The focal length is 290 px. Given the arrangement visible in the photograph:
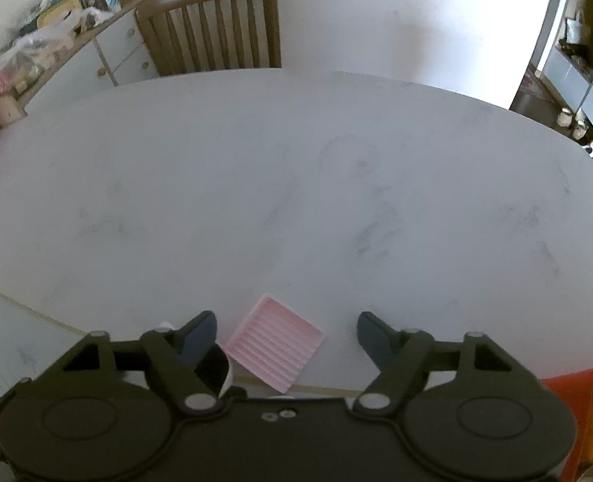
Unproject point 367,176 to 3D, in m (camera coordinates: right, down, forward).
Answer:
(0.053, -0.048, 0.210)

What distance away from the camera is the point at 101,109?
0.29m

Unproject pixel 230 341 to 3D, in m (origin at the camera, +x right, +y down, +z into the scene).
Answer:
(-0.037, 0.057, 0.157)

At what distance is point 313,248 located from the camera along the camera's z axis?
186mm

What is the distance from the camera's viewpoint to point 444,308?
6.37 inches

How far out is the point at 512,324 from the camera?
0.498 feet

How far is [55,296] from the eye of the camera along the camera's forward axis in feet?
0.59

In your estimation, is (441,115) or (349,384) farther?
(441,115)

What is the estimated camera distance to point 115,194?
22.1 cm

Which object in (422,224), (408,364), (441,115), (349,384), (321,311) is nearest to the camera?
(408,364)

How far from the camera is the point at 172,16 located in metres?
0.65

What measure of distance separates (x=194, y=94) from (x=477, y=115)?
30.1 centimetres

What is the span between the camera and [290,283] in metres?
0.18

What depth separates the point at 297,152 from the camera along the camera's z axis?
22.5cm

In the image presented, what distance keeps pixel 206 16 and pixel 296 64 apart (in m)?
0.34

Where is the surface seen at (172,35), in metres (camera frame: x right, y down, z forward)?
(-0.387, -0.658, 0.706)

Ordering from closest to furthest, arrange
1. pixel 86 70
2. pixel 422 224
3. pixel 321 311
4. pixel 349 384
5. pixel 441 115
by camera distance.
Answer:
pixel 349 384 < pixel 321 311 < pixel 422 224 < pixel 441 115 < pixel 86 70

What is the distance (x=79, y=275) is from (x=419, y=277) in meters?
0.25

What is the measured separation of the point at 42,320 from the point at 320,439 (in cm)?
24.9

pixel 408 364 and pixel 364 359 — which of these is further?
pixel 364 359

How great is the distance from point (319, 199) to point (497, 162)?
171 mm

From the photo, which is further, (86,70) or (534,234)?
(86,70)

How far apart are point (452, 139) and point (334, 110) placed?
110mm
